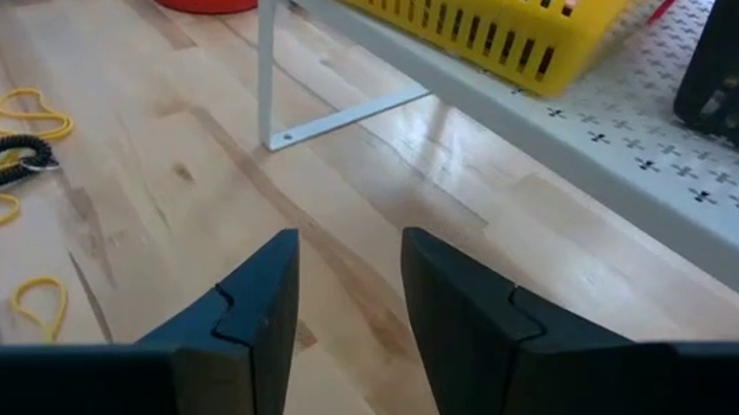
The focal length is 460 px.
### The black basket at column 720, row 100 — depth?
~152 millimeters.

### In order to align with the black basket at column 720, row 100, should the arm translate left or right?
Right.

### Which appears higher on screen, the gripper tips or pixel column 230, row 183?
Pixel column 230, row 183.

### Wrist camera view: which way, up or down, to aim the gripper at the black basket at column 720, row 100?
Up.

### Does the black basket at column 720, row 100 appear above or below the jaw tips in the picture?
Above.

